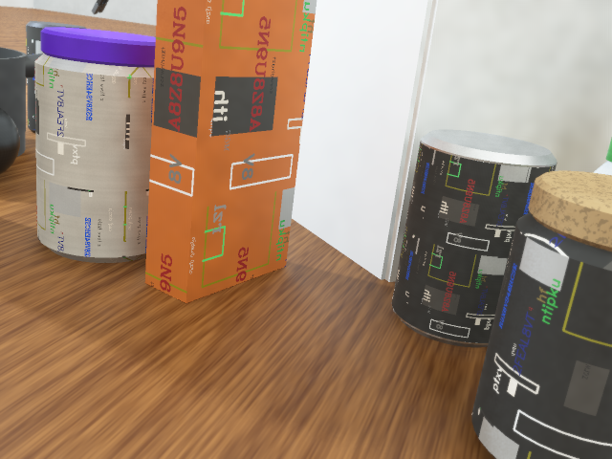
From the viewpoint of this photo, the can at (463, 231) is 0.335 meters away.
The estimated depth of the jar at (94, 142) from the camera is 0.377 meters.
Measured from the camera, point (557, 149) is 0.473 meters away.
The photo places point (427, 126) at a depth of 0.406 meters.
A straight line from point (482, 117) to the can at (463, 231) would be 0.124 meters long.
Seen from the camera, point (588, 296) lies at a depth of 0.220 meters.
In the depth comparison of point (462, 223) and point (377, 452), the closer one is point (377, 452).
